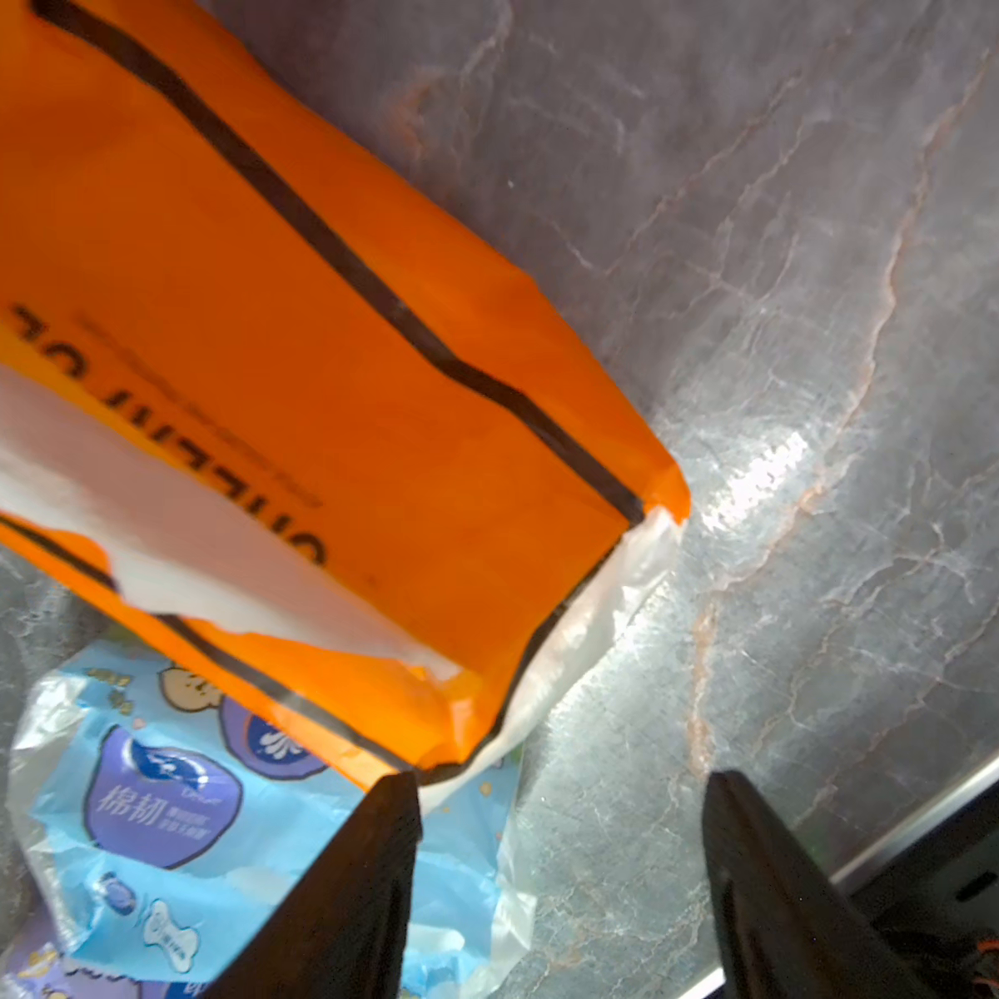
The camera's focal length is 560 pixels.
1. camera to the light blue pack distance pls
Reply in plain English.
The light blue pack is at a depth of 17.1 cm.
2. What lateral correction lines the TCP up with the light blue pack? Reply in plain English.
The sideways correction needed to align the end effector with the light blue pack is 11.6 cm to the left.
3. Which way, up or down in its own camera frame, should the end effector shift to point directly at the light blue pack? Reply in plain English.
In image space, the end effector points at the light blue pack after moving down.
